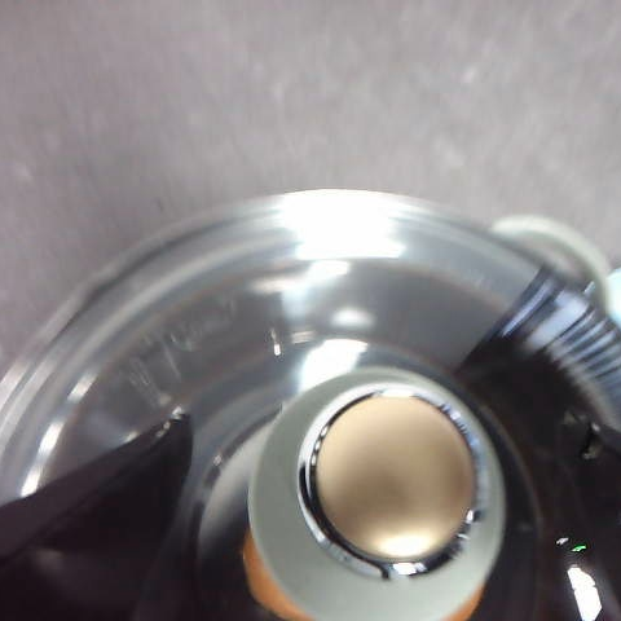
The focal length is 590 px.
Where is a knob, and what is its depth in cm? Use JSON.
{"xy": [393, 485], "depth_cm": 14.5}
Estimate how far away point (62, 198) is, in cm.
38.2
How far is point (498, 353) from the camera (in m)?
0.252
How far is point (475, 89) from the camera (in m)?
0.474
